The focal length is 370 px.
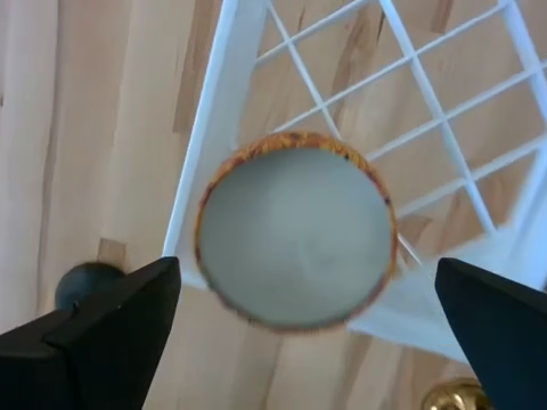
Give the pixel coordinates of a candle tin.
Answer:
(294, 231)

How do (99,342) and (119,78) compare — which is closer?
(99,342)

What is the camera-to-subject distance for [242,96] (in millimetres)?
298

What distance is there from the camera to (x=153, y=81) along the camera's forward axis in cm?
30.9

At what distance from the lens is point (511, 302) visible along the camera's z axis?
77mm

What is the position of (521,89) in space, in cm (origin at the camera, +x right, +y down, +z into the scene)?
(20.7, -9.6, 30.4)

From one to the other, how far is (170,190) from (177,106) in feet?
0.23

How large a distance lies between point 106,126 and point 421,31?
27.4 cm

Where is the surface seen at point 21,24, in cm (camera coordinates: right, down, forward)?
(-20.9, -14.9, 30.5)

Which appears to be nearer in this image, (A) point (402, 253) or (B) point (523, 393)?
(B) point (523, 393)

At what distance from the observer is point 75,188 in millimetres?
323

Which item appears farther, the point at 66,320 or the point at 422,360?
the point at 422,360

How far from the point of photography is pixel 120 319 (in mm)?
75

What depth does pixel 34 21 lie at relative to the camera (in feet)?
1.00

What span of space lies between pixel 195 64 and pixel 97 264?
0.20 metres

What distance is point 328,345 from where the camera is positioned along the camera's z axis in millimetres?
339

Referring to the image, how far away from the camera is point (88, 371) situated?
2.55 inches

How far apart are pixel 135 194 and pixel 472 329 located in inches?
11.46
